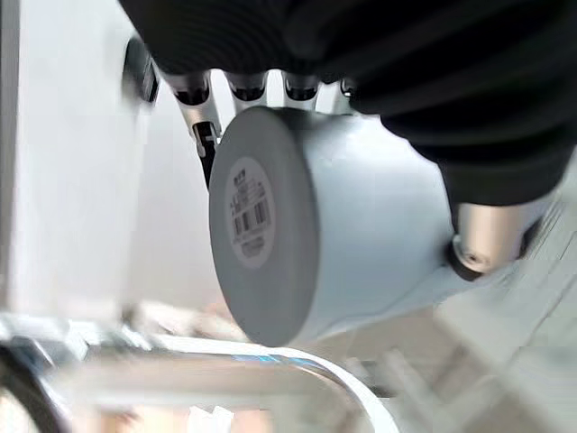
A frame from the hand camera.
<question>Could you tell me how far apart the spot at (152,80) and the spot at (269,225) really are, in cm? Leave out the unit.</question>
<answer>59.2</answer>
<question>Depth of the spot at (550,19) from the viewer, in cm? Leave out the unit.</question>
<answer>3.5</answer>
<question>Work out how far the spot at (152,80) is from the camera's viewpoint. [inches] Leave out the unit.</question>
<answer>21.3</answer>
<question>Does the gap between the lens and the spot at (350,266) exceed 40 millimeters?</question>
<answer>Yes.</answer>
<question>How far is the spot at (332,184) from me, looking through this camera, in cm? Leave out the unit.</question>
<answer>8.2</answer>
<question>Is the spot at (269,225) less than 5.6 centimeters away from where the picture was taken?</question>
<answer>No.</answer>
